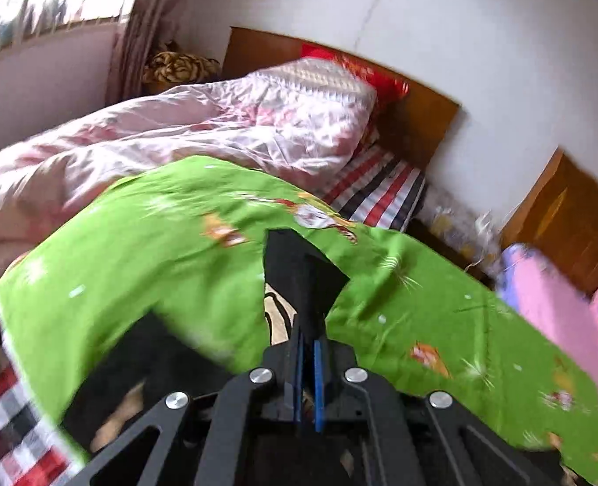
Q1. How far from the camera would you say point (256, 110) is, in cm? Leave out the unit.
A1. 104.5

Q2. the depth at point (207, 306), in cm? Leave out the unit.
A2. 23.8

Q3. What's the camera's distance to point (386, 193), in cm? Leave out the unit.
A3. 101.4

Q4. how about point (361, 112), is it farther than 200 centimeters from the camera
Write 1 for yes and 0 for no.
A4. 0

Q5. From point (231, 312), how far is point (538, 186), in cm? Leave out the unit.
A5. 160.9

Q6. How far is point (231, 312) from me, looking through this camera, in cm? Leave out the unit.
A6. 24.1

